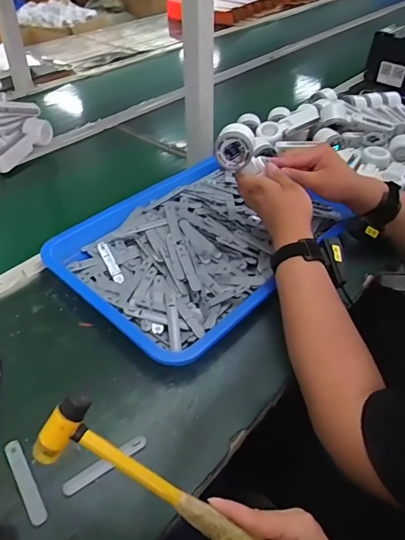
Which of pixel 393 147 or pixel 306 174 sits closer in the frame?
pixel 306 174

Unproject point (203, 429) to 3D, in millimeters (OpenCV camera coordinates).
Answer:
(1, 185, 515)

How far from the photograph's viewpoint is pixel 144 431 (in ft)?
1.68

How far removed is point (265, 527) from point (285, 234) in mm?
370

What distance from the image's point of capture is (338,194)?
71.8cm

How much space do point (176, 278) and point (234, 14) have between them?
175.1cm

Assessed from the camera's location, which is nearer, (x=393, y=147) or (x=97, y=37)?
(x=393, y=147)

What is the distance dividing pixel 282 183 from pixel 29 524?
0.51m

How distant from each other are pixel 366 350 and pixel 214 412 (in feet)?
0.66

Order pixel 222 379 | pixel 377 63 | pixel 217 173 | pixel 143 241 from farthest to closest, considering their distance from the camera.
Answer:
pixel 377 63 → pixel 217 173 → pixel 143 241 → pixel 222 379

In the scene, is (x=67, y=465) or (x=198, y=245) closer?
(x=67, y=465)

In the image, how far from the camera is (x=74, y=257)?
73.0cm

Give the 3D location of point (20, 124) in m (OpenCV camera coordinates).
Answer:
(-0.420, -0.334, 1.003)

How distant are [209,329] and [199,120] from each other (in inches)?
17.34

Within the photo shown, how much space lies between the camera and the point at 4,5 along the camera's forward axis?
1119 millimetres

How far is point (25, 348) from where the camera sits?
0.60 m

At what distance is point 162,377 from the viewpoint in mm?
569

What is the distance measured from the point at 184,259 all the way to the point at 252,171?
0.571ft

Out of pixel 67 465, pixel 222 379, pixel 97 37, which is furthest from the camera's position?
pixel 97 37

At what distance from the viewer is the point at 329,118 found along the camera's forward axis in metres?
0.98

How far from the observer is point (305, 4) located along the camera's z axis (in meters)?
2.32

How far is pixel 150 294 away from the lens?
2.073 feet

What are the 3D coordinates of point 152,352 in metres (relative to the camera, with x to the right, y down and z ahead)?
(-0.062, 0.103, 0.553)
